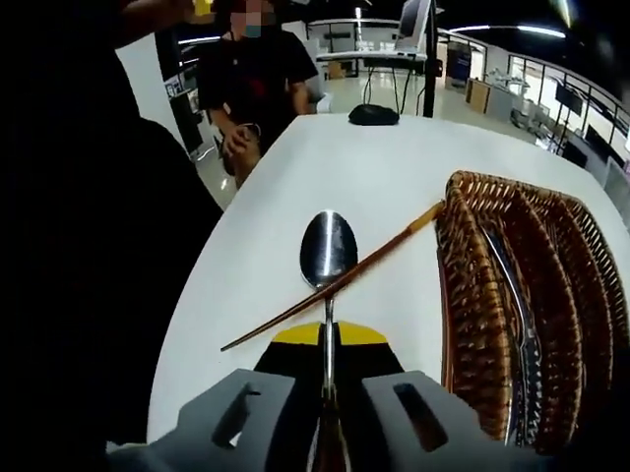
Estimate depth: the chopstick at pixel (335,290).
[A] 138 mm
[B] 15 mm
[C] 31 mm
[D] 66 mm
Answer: A
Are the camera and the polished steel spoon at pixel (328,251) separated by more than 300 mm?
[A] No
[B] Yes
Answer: A
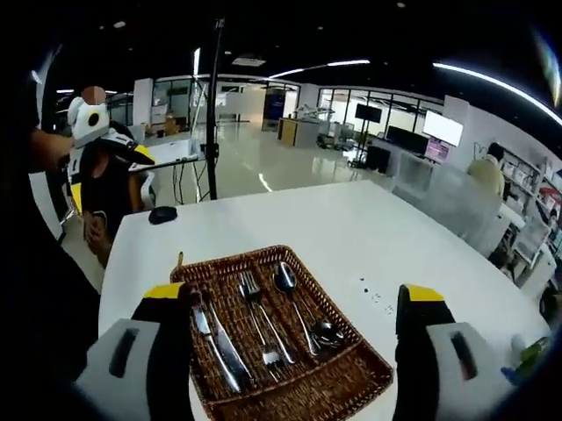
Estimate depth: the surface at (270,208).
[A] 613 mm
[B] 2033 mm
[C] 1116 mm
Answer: A
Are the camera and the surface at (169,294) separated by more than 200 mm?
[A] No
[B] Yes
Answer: A
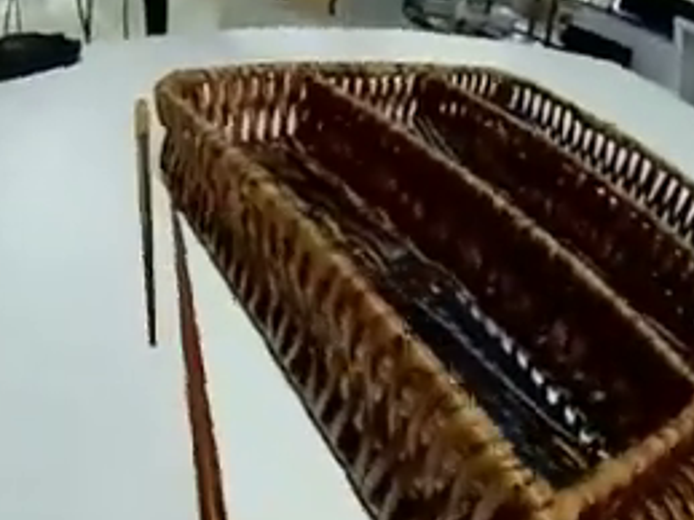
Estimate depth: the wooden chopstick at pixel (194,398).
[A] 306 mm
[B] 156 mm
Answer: B
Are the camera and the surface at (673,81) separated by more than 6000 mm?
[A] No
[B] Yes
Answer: A
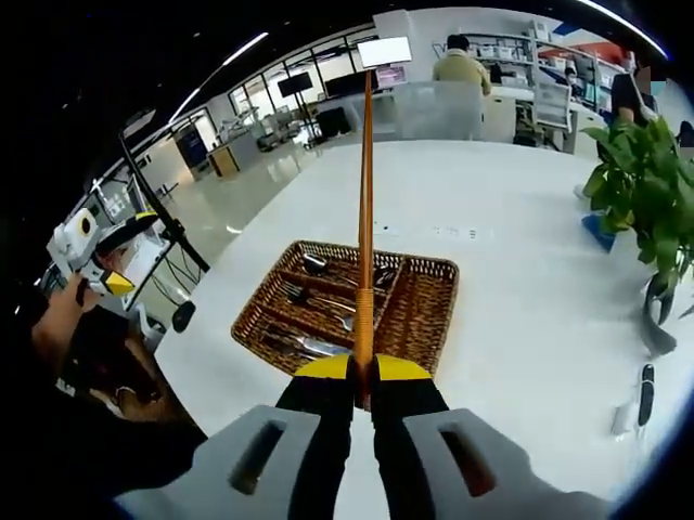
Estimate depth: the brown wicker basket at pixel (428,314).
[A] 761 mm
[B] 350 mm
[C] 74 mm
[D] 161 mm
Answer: B
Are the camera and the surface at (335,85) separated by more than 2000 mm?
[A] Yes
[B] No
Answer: A
